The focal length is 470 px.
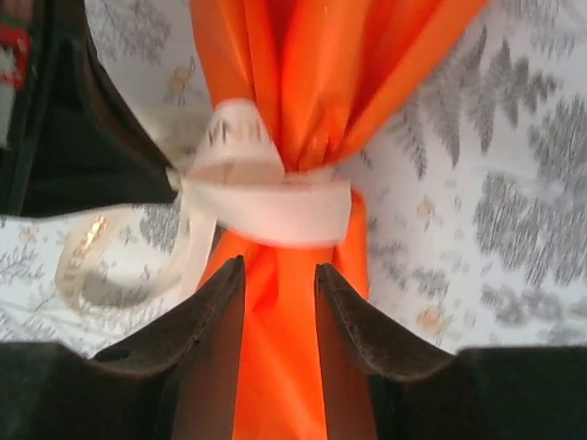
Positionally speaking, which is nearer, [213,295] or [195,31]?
[213,295]

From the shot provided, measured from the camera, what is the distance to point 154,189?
238 mm

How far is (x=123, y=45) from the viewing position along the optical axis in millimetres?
276

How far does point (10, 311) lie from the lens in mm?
311

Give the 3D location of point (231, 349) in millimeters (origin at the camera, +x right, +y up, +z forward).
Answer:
(-14, -30, 107)

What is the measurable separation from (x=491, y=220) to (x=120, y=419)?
25.7 cm

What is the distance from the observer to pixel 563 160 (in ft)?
0.85

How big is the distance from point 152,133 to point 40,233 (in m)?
0.10

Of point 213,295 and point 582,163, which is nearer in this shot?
point 213,295

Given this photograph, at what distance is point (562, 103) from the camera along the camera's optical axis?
9.99 inches

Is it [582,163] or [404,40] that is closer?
[404,40]

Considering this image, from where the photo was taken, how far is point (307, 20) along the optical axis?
200 millimetres

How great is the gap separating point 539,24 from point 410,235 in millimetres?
134

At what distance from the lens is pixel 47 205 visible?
0.21m

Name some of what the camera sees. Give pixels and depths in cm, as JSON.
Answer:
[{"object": "ribbon", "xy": [270, 207], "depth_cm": 19.8}]

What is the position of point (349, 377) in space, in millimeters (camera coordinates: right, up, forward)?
(8, -24, 70)

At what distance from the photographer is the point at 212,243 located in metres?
0.26

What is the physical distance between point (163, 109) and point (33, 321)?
169 mm
